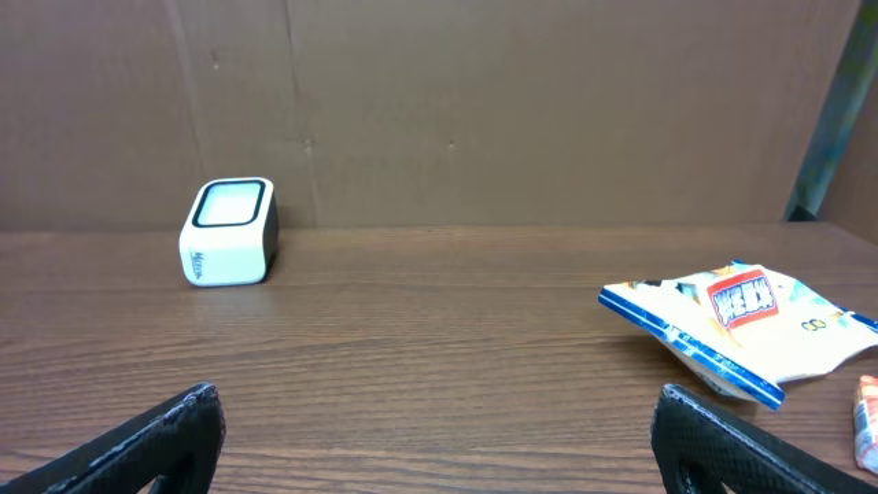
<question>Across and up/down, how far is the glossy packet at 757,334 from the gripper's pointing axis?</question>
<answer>Move the gripper 10.4 inches right and 5.8 inches down.</answer>
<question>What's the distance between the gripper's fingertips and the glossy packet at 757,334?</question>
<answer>Something like 15.0 inches.</answer>
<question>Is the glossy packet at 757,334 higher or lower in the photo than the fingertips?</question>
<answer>In the photo, the glossy packet at 757,334 appears higher than the fingertips.</answer>
